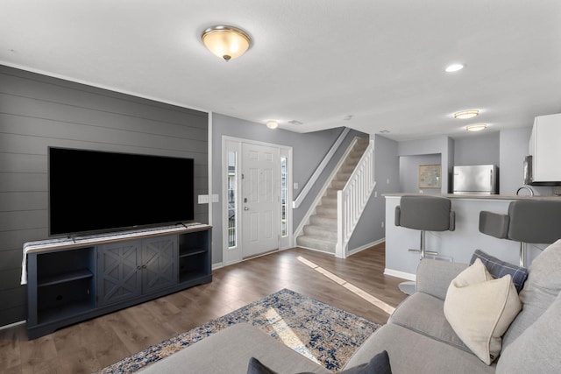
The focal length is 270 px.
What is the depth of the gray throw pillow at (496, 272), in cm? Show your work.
Endpoints: (474, 251), (525, 282)
True size ≈ 35.0 cm
Size in the image = √((525 − 474)² + (282 − 251)²) = 60 px
Depth = focal length × true size / size in the image = 270 × 35.0 / 60 = 157.5 cm
